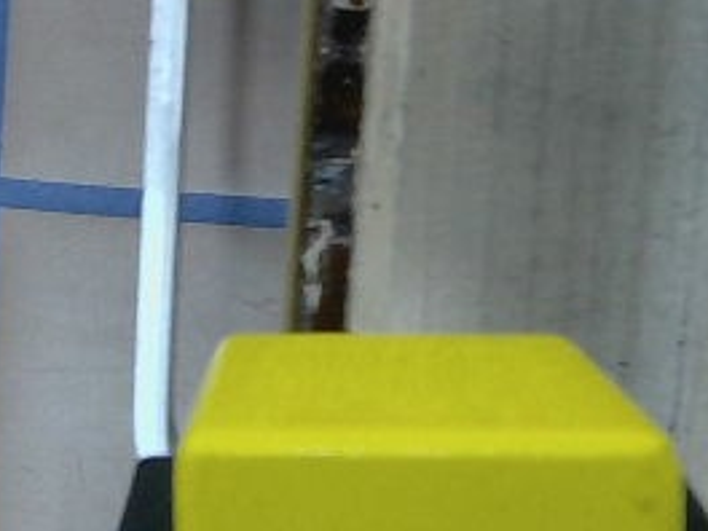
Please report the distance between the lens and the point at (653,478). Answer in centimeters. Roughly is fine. 13
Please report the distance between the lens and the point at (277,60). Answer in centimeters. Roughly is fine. 41
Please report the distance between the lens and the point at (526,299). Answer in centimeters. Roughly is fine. 30
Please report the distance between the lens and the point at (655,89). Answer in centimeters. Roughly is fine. 29
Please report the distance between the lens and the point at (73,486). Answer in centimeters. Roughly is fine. 45
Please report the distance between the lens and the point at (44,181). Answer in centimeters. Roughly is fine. 42
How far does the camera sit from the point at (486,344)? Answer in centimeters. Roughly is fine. 16
